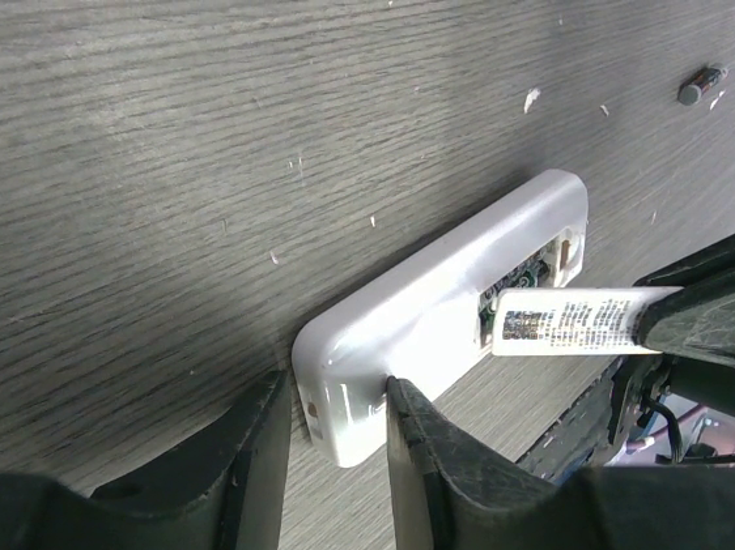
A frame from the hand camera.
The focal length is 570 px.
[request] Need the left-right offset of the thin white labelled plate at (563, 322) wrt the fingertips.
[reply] 6.9 cm to the right
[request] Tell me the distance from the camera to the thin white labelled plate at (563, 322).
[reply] 17.1 cm
